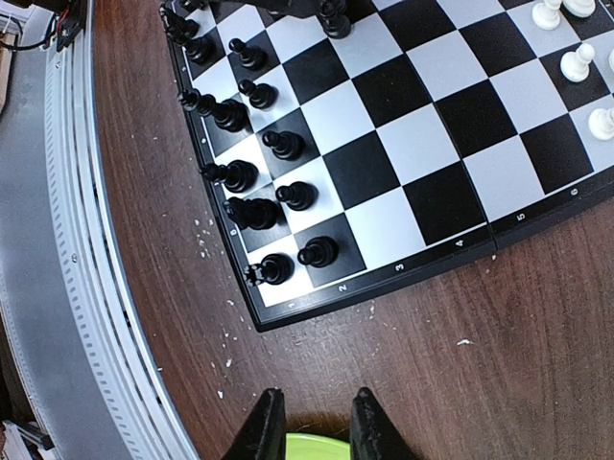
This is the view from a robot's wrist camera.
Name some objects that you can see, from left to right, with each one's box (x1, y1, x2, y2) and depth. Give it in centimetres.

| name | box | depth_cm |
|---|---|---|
| black chess piece | [159, 4, 200, 38] | 19.1 |
| black chess piece | [166, 30, 215, 65] | 19.0 |
| chessboard | [169, 0, 614, 331] | 14.6 |
| black chess piece | [177, 89, 248, 132] | 17.9 |
| black chess piece | [201, 160, 258, 194] | 17.7 |
| black chess piece | [224, 197, 279, 230] | 17.0 |
| black chess piece | [228, 38, 267, 71] | 17.4 |
| black chess piece | [238, 79, 278, 109] | 17.3 |
| black chess piece | [244, 254, 294, 287] | 17.2 |
| black chess piece | [262, 131, 305, 160] | 16.6 |
| black chess piece | [275, 181, 317, 211] | 16.6 |
| black chess piece | [297, 237, 339, 268] | 16.3 |

